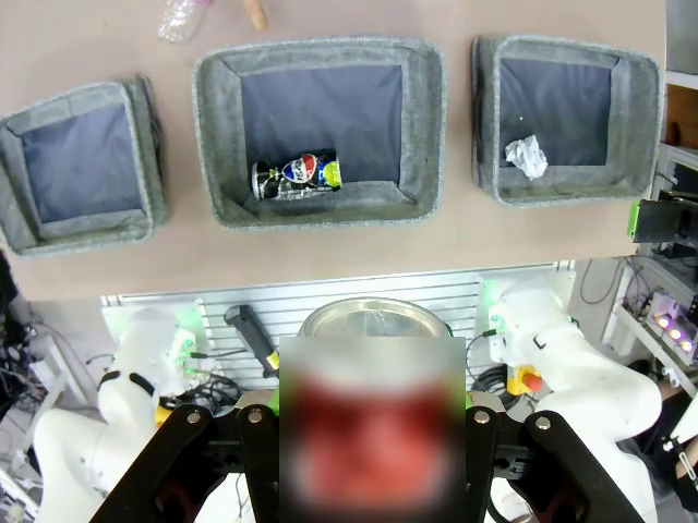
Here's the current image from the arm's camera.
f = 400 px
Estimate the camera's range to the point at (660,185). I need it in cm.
Looks like 138.8 centimetres.
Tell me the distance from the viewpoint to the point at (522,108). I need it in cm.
Depth: 49.5 centimetres.
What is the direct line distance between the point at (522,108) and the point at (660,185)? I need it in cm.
That's roughly 146.4 centimetres.
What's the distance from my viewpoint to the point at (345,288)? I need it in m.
It's about 0.783 metres away.
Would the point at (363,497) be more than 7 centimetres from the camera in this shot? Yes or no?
yes
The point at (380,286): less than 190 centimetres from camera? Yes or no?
yes
